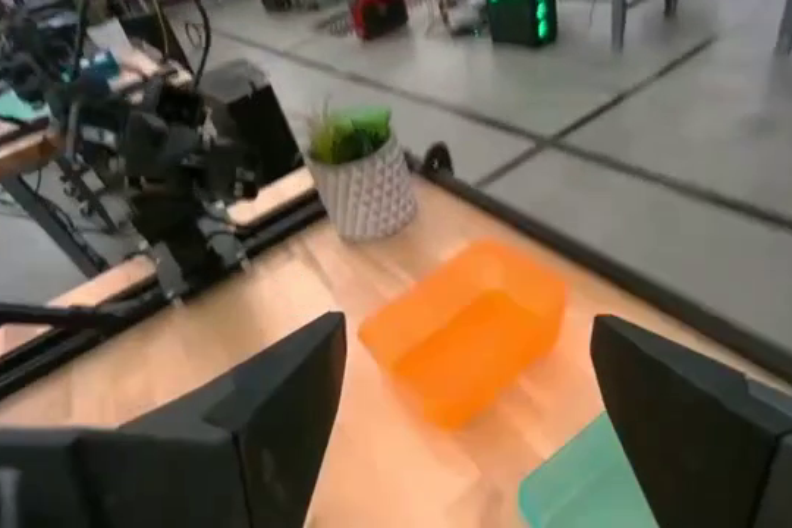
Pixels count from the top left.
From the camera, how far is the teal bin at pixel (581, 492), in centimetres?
The camera is 37.6 cm from the teal bin at pixel (581, 492).
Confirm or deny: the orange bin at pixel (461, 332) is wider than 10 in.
no
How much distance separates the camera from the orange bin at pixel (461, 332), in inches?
Maybe 20.9 in.
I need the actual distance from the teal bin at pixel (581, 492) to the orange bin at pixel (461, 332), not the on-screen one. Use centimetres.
20.4 cm
